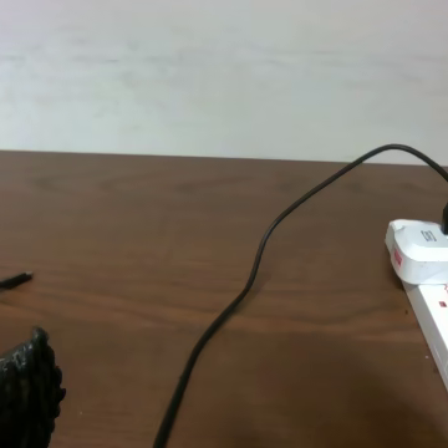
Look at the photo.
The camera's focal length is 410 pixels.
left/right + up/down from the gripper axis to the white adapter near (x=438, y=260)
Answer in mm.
Right: 152 mm and down: 91 mm

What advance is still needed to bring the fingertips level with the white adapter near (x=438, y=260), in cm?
Around 21.0 cm

